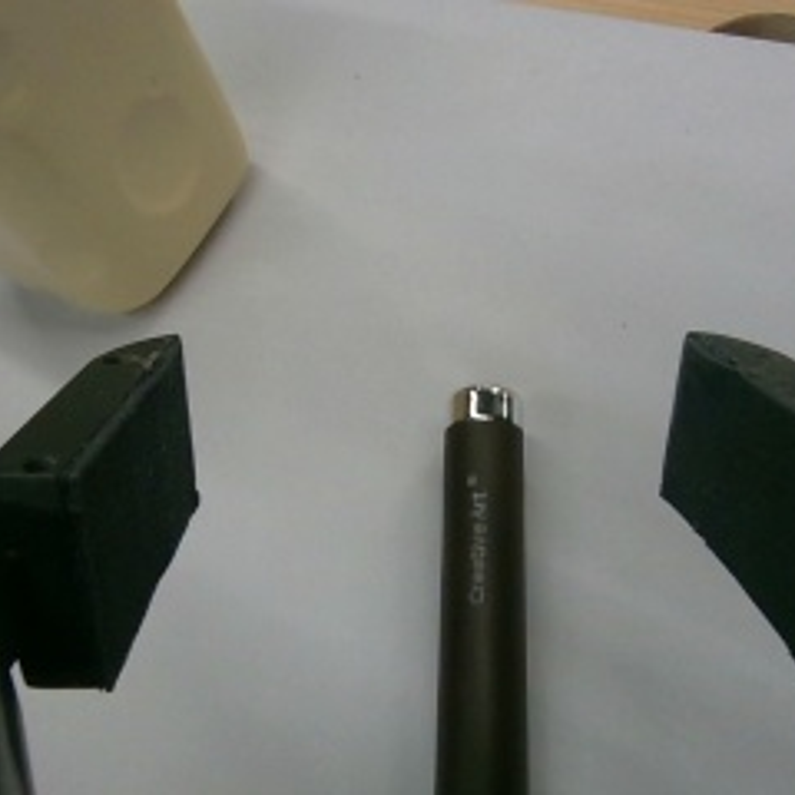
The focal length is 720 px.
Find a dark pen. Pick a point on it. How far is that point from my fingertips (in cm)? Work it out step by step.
Where the fingertips would meet: at (436, 439), depth: about 11.2 cm
Dark pen: at (481, 760), depth: about 14.5 cm
Ahead = object depth - fingertip depth = 14.5 - 11.2 = 3.3 cm
Right of the fingertips: about 1.2 cm
Down from the fingertips: about 6.7 cm
Straight-line distance = sqrt(ahead^2 + right^2 + down^2) = sqrt(3.3^2 + 1.2^2 + 6.7^2) = 7.6 cm
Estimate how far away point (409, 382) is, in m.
0.204
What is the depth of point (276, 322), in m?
0.225
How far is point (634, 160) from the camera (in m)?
0.223
